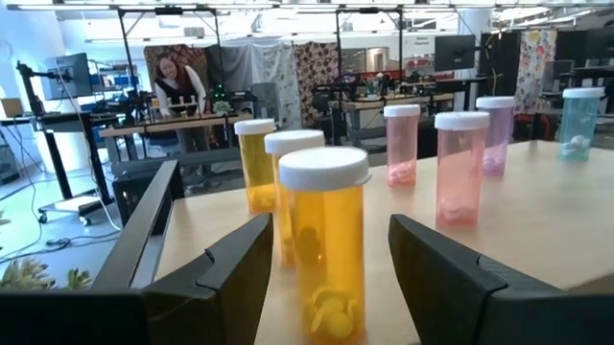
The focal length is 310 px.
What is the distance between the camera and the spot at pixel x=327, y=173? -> From the lens, the spot at pixel x=327, y=173 is about 9cm away.
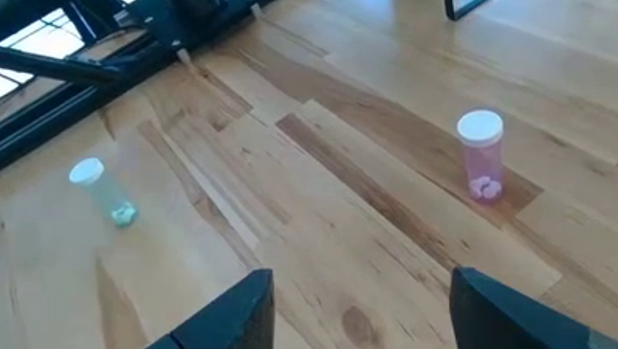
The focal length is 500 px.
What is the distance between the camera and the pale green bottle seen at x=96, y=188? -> From the lens, the pale green bottle seen at x=96, y=188 is about 41cm away.
